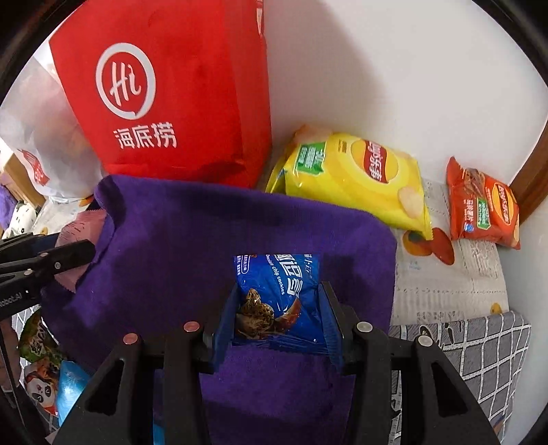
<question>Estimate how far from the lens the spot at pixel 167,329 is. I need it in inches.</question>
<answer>about 5.9 inches</answer>
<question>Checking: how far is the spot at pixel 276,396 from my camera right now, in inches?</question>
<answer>about 4.8 inches</answer>
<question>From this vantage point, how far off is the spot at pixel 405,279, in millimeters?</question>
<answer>about 178 millimeters</answer>
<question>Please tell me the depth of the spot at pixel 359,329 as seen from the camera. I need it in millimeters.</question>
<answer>about 73 millimeters</answer>
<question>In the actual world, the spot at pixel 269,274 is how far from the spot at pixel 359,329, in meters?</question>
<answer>about 0.058 meters</answer>
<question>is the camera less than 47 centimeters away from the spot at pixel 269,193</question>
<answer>yep</answer>
